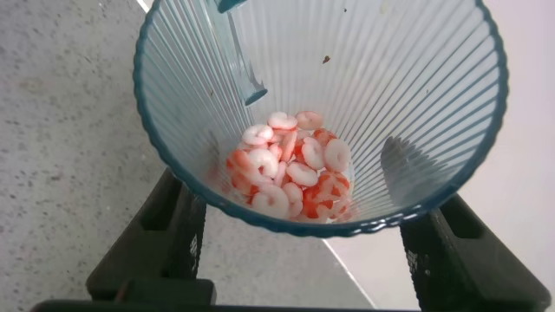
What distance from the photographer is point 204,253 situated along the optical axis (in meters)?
0.305

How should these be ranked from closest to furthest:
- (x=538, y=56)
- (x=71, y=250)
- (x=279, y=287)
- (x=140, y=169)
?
(x=71, y=250) < (x=140, y=169) < (x=538, y=56) < (x=279, y=287)

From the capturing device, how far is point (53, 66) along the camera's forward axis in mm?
222

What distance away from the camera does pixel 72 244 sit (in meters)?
0.213

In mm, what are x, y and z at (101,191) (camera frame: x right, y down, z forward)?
(-146, 28, 234)

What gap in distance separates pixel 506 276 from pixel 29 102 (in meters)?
0.285

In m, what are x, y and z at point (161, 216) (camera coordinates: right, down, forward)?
(-0.033, 0.017, 0.083)

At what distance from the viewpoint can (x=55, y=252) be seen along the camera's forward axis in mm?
204

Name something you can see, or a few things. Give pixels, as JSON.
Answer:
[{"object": "solid", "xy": [293, 165]}]

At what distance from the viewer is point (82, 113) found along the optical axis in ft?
0.764

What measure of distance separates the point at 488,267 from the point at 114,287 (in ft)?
0.296

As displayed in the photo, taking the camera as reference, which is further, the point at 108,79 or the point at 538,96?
the point at 538,96

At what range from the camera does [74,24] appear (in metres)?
0.238

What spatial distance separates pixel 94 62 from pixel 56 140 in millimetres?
78

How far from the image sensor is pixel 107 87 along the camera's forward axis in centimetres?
25.2

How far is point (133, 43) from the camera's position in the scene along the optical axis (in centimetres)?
27.9

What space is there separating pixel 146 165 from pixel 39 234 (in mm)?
97

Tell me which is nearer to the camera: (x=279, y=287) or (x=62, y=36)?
(x=62, y=36)
